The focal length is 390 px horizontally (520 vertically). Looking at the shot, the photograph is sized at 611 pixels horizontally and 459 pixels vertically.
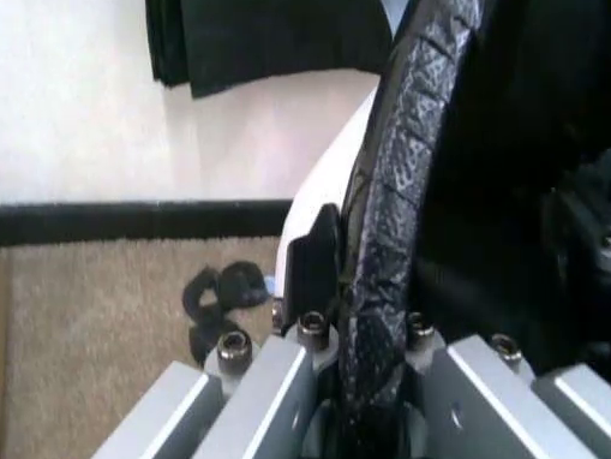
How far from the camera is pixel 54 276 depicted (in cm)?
48.1

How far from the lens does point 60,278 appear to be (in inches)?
18.96

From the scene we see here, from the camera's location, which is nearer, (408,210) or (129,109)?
(408,210)

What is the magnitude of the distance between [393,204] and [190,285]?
47.3 centimetres

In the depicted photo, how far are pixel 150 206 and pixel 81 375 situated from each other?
17.3 centimetres

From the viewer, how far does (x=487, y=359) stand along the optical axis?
0.077m

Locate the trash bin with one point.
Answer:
(329,178)

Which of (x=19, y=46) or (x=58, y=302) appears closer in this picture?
(x=19, y=46)

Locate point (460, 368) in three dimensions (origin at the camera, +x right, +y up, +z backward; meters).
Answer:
(0.031, -0.021, -0.076)

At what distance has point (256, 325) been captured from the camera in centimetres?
50.3

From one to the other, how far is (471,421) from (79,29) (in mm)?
428

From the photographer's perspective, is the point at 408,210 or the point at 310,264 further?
the point at 310,264

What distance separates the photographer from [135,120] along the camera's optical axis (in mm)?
442

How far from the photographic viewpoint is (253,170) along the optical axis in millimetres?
523

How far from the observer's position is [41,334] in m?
0.441

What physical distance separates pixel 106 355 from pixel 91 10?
0.277 m

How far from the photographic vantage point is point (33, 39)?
0.370 metres

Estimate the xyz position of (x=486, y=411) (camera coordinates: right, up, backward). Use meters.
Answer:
(0.033, -0.025, -0.070)
